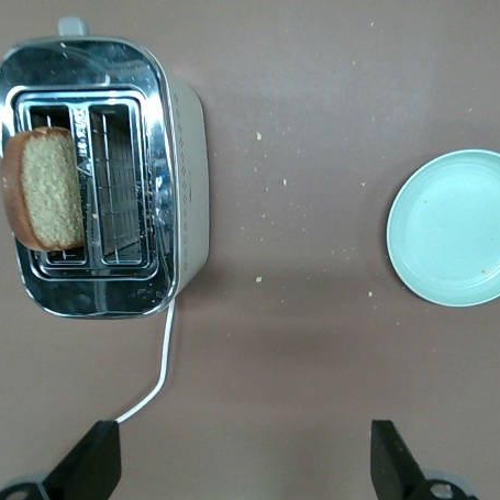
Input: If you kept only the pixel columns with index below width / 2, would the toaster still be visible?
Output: Yes
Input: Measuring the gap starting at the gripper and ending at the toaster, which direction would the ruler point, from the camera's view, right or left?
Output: Left
